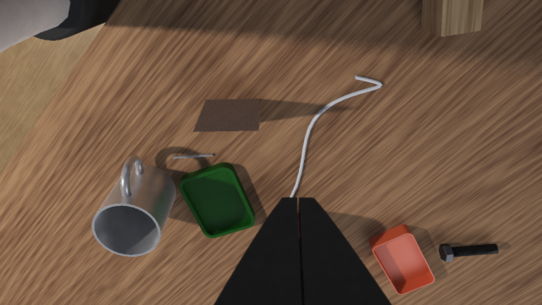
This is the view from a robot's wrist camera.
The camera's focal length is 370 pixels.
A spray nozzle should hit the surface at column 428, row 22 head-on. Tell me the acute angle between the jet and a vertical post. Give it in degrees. 90
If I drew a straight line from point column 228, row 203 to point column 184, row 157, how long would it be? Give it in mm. 95
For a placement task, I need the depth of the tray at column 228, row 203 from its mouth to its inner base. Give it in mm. 10
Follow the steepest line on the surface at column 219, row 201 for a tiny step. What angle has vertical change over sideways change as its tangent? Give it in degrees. 0
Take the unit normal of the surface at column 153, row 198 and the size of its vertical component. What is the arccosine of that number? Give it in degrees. 90
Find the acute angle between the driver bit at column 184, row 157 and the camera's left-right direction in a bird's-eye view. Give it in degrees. 4
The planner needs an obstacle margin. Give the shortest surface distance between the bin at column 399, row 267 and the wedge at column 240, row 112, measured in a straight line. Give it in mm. 262
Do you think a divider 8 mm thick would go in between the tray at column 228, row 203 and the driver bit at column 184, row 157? Yep
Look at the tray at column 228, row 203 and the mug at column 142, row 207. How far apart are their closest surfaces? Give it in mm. 9
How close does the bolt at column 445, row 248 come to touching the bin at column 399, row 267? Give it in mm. 22
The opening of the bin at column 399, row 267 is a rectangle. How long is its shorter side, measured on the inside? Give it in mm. 62
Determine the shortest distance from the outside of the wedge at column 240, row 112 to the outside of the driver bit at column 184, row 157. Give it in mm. 43
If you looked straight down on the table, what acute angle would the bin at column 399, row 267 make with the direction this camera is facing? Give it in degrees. 27
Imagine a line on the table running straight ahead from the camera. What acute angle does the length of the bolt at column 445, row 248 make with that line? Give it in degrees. 88
